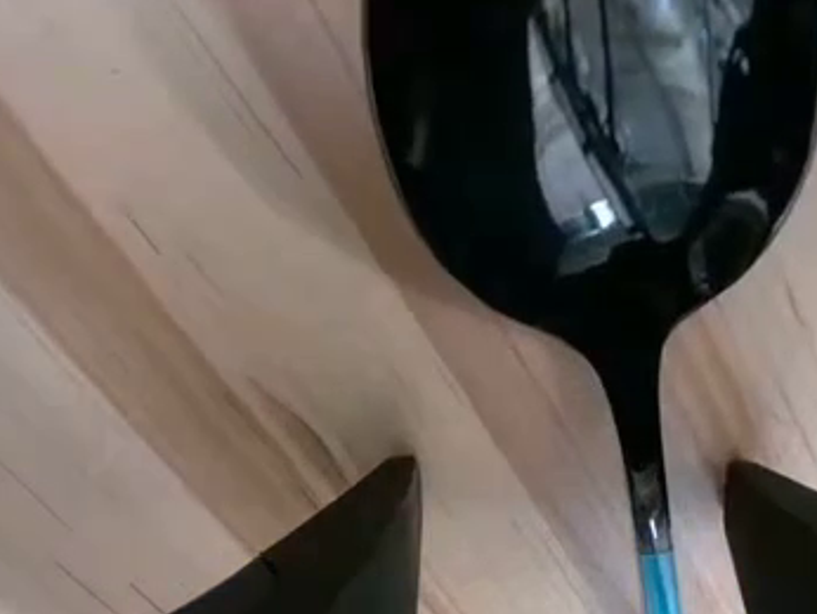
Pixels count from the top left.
Based on the wrist camera, what up or down move of the end effector aligns it with the black-headed spoon at 603,149? 48 millimetres up
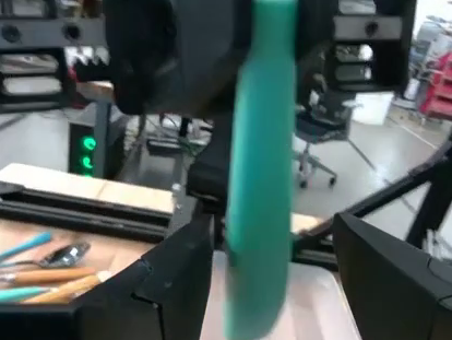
Based on the wrist camera, what up or down move of the end effector aligns it with the teal handle at 256,166? 26 millimetres up
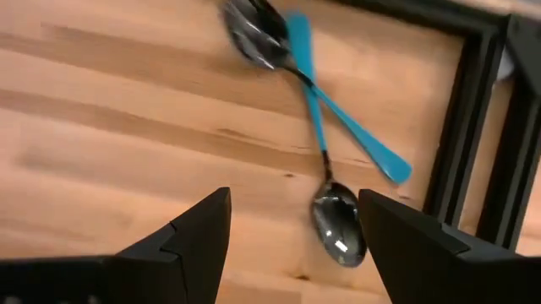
Based on the wrist camera, what up or down move of the end effector aligns it with the black frame rail at 461,118? 2 millimetres up
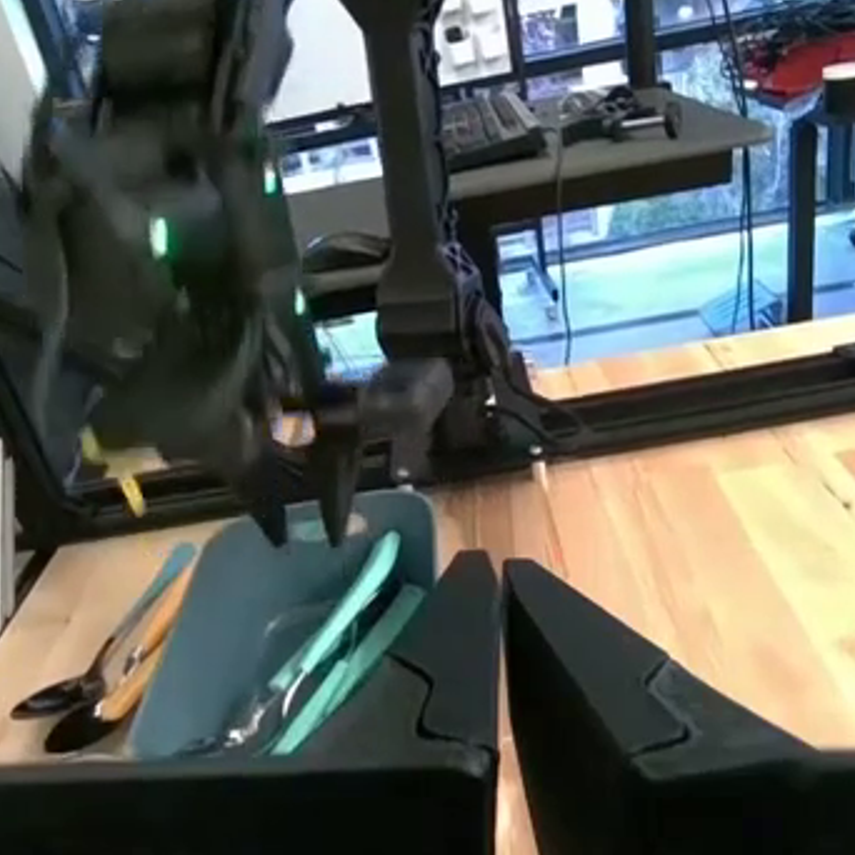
Based on the wrist camera, what up or down move of the end effector aligns it with the bin at 211,621? 203 millimetres down
